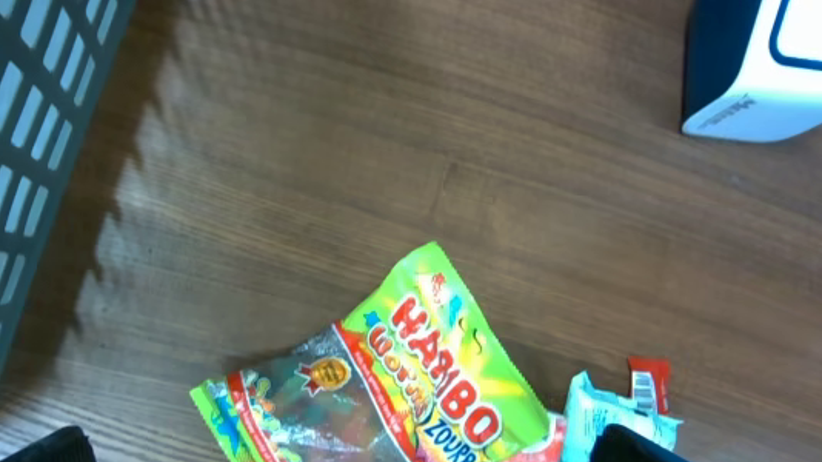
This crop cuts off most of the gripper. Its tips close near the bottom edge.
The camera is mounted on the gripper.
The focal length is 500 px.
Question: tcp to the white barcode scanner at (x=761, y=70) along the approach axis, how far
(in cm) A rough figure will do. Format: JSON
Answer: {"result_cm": 26}

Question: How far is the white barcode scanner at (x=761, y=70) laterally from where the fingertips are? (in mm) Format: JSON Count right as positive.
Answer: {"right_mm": 253}

